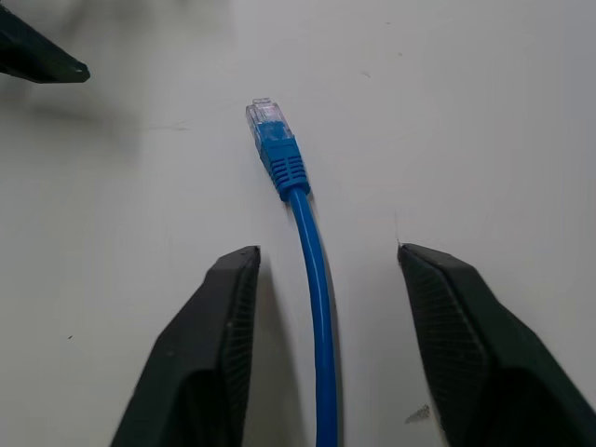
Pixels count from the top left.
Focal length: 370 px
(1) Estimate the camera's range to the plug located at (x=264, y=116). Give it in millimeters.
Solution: 133 mm
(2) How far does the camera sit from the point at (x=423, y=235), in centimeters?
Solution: 11.7 cm
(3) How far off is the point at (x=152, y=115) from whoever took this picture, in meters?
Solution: 0.146 m
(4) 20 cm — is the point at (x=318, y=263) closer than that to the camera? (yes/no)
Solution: yes
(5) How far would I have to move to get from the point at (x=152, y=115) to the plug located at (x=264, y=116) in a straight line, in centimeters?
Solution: 4.8 cm
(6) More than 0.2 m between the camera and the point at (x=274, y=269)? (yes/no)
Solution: no
